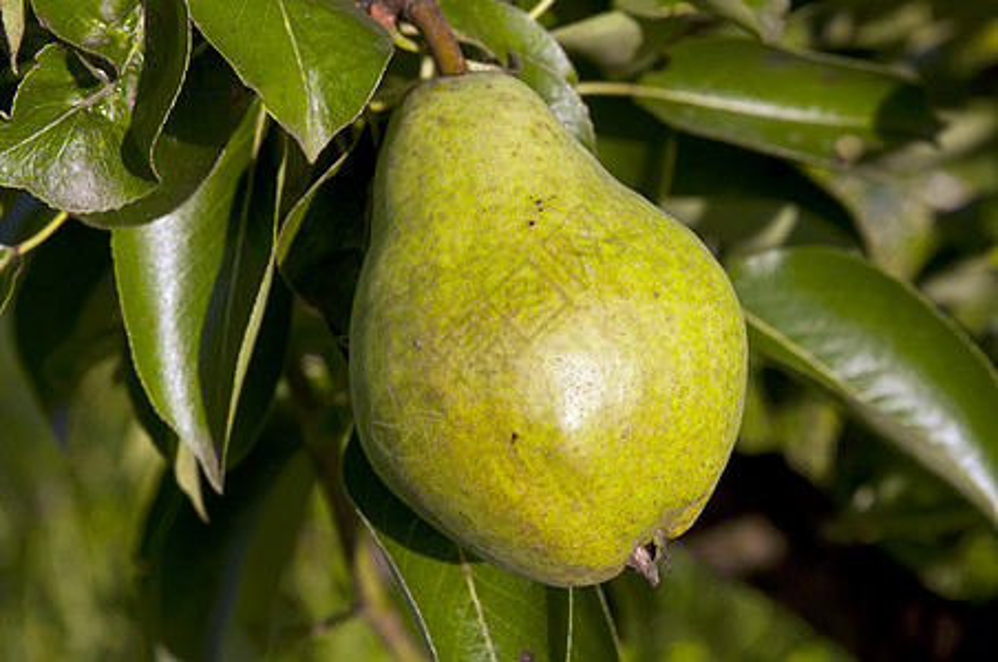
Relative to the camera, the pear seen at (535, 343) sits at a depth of 288 millimeters.
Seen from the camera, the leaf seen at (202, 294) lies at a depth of 348 millimeters.
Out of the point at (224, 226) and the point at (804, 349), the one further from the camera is the point at (804, 349).
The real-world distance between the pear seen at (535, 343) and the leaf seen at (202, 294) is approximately 88 millimeters.
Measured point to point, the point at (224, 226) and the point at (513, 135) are 65 millimeters apart.
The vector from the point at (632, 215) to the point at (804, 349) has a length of 110 millimeters.
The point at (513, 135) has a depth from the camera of 323 millimeters.
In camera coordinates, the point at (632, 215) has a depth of 310 millimeters.
